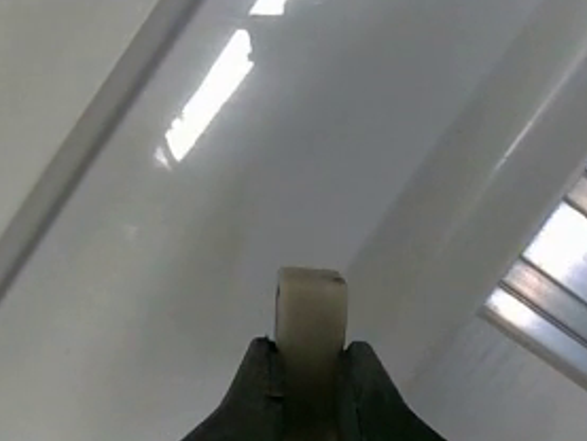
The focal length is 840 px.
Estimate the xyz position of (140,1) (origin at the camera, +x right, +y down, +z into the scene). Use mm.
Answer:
(-36, -51, 198)

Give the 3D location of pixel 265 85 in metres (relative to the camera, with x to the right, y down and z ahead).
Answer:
(-0.006, -0.032, 0.202)

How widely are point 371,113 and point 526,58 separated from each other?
0.040m

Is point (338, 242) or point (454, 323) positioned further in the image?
point (338, 242)

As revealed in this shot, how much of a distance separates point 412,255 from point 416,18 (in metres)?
0.058

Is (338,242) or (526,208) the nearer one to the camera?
(526,208)

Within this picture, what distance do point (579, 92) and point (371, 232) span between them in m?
0.060

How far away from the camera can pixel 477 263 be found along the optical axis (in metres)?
0.184

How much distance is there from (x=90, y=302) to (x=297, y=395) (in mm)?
89

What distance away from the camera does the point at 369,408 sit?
0.353 ft

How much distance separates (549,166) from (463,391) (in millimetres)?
71

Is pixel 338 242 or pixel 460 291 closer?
pixel 460 291

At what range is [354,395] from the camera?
11.4 cm

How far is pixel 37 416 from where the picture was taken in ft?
0.723

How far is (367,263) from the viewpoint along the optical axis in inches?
8.29

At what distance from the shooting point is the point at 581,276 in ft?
0.766

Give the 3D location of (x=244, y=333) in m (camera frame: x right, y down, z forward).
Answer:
(-0.012, 0.029, 0.215)

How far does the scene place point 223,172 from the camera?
0.206 metres

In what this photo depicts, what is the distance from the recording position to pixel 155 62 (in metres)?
0.201

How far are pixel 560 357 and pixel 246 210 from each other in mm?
102

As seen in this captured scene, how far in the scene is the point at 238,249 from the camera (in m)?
0.210
